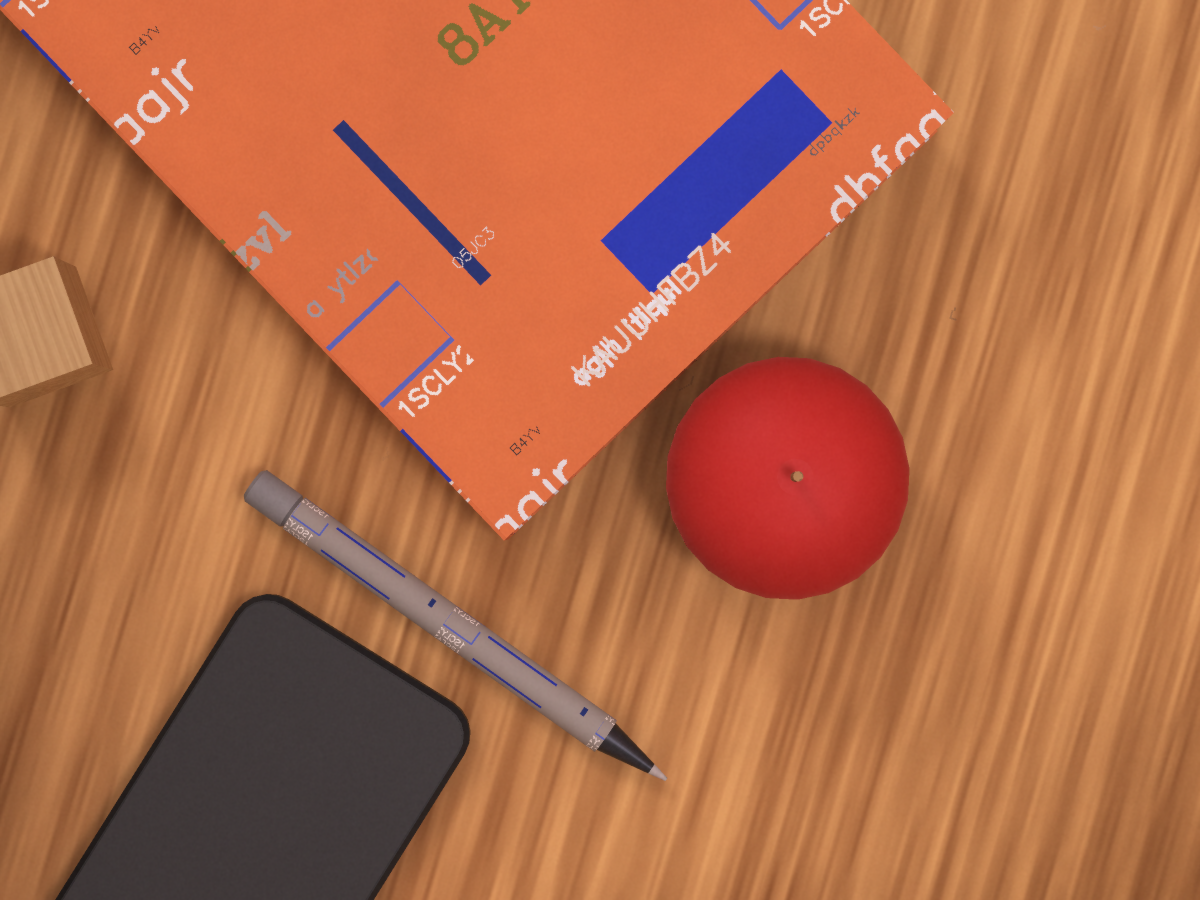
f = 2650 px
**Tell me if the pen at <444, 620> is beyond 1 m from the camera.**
no

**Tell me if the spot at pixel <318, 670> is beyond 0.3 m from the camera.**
yes

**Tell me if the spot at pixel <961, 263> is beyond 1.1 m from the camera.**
no

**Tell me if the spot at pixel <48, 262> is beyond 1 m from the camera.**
no

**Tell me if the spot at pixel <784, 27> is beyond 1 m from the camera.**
no

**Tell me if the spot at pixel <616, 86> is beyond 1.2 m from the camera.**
no

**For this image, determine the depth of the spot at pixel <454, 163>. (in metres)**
0.690 m

